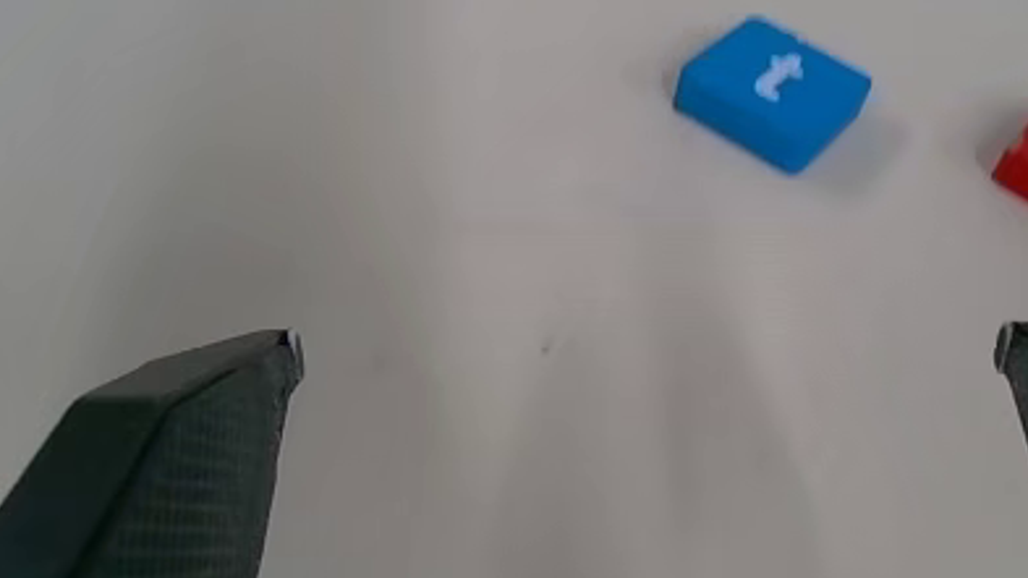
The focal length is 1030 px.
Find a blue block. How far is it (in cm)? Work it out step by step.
Location: (767, 90)
Endpoints: (702, 53), (840, 132)
Apparent size = sqrt((840 - 702)^2 + (132 - 53)^2) = 159 px
Physical size: about 3.2 cm
Depth = focal length * physical size / apparent size = 1030 * 3.2 / 159 = 20.7 cm
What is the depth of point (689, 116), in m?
0.210
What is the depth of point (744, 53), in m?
0.211
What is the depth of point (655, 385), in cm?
16.5
